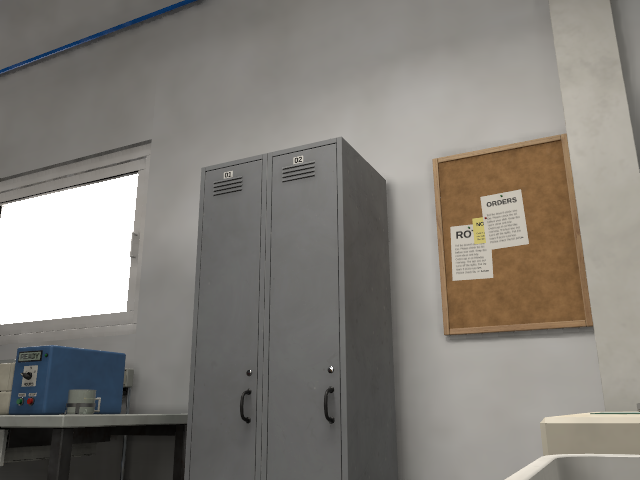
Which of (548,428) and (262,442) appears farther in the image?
(262,442)

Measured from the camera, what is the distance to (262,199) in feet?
6.893

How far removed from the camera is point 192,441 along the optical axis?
1.975 m

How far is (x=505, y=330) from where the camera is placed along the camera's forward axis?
6.689ft

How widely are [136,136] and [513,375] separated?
2262 mm

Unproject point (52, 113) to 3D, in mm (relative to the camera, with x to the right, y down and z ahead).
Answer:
(-1621, -767, 3535)

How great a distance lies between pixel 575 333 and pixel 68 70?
3.192 m

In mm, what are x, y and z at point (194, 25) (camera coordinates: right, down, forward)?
(-683, -1167, 3174)

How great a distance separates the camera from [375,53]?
2602 mm

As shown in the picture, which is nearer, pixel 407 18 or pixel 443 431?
pixel 443 431

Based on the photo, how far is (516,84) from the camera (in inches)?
89.48

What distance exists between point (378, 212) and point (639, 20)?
46.23 inches

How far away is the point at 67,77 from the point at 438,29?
2311 mm

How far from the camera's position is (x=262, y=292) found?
2.001 meters

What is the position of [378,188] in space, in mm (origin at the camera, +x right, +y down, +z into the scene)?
(231, -204, 2305)

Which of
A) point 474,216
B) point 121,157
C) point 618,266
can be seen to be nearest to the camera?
point 618,266

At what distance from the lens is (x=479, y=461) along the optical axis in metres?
1.990

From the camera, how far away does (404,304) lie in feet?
7.376

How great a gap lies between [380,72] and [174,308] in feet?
4.702

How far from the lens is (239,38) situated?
2.998m

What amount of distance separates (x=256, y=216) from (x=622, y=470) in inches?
71.59

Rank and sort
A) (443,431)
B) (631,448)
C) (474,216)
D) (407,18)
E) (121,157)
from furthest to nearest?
(121,157) > (407,18) > (474,216) > (443,431) > (631,448)

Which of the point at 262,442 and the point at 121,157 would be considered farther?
the point at 121,157
